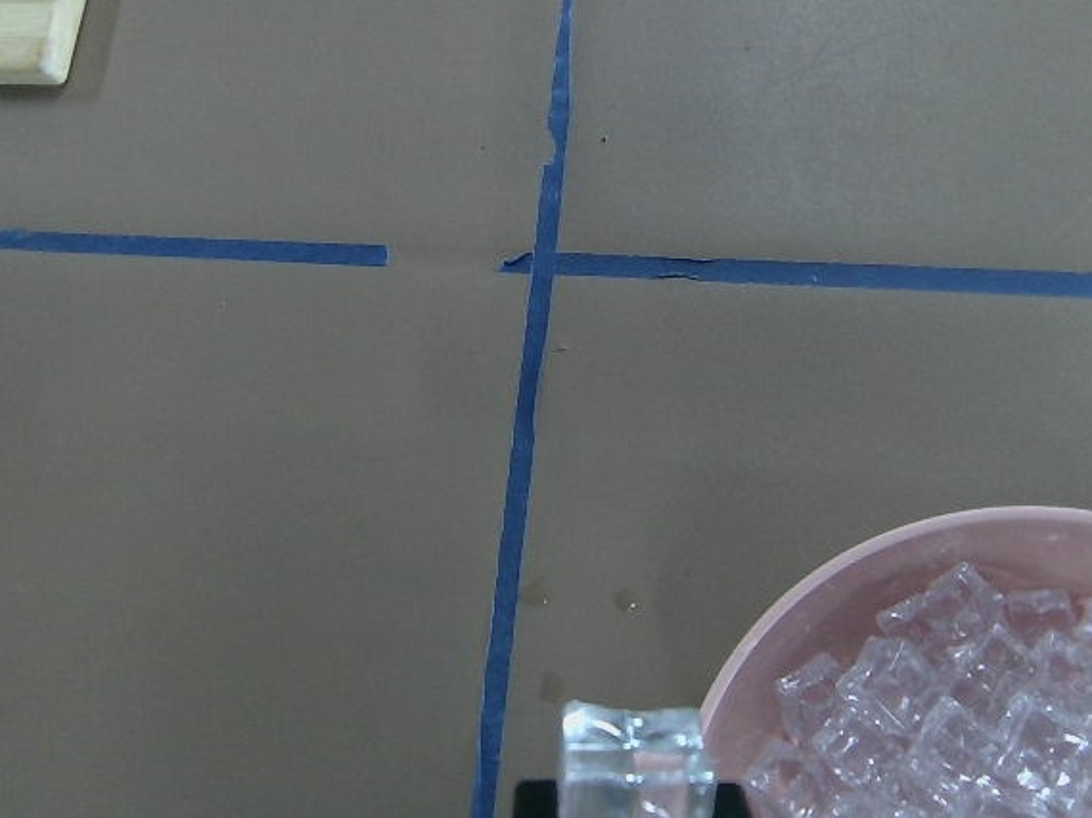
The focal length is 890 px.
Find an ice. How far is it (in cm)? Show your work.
Pixel: (805, 692)
Opposite edges: (782, 716), (836, 681)
Size in pixels = √((836 − 782)² + (716 − 681)²) = 64 px
Real size ≈ 2.2 cm
Depth = focal length × real size / size in pixels = 890 × 2.2 / 64 = 30.6 cm
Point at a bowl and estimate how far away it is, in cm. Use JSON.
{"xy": [1077, 550], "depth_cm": 25.9}
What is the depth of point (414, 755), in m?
0.355
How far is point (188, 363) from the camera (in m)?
0.407
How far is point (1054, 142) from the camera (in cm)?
35.9
